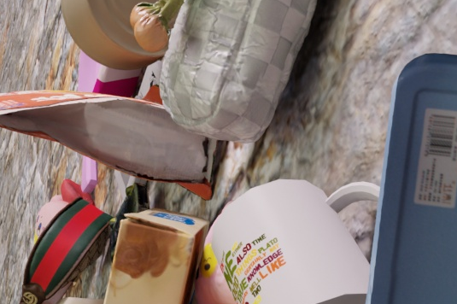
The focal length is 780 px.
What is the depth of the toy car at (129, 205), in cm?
81.0
